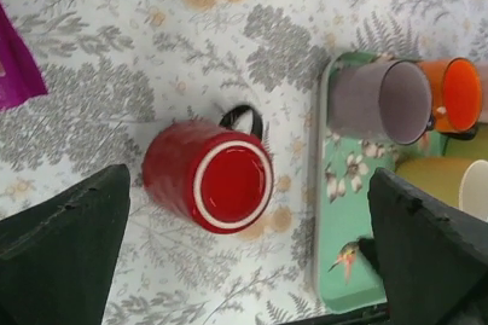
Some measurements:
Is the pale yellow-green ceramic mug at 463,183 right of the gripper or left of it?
right

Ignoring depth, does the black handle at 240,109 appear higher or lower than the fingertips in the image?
higher

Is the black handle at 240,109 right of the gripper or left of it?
left

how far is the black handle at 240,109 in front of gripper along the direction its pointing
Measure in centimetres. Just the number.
22.9

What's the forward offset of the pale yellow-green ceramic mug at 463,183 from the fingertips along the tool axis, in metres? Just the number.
0.202

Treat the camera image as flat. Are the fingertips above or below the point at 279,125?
below

